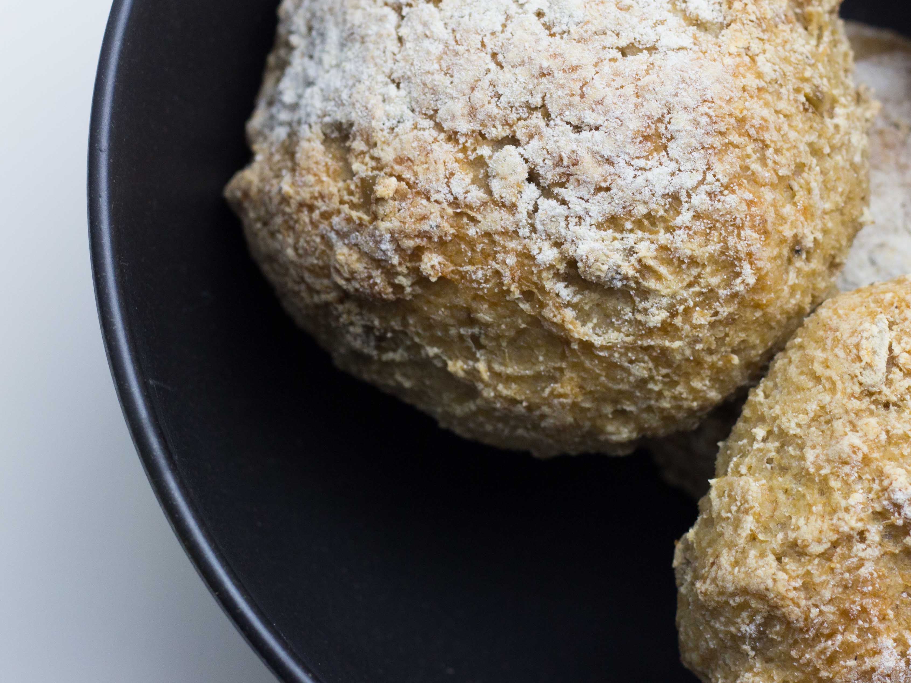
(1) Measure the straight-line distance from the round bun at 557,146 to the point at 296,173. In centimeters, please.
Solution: Around 4.2 centimeters.
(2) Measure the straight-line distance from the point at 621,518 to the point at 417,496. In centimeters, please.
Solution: Around 4.2 centimeters.
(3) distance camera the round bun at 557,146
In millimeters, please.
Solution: It's roughly 220 millimeters from the lens.
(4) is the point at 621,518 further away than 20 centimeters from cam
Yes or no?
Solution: Yes.
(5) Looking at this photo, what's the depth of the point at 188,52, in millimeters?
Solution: 245 millimeters or so.
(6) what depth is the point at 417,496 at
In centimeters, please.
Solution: 28.0 centimeters, roughly.
